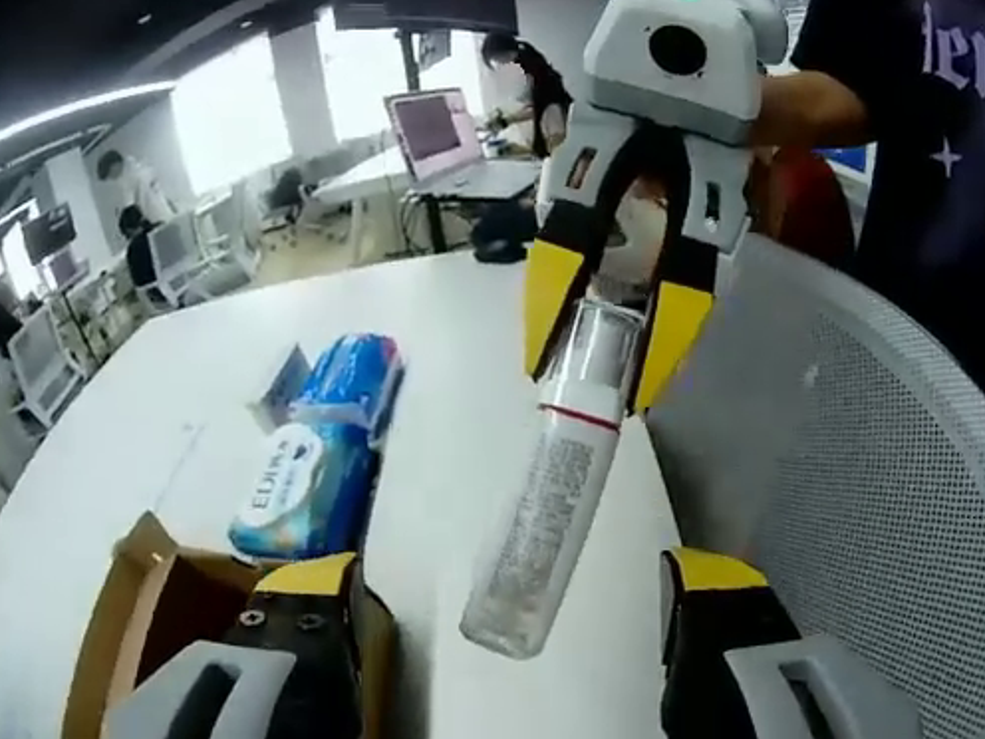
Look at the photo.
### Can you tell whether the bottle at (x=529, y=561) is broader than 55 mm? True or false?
False.

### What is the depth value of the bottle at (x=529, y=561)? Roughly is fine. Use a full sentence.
The distance between the lens and the bottle at (x=529, y=561) is 5 in.

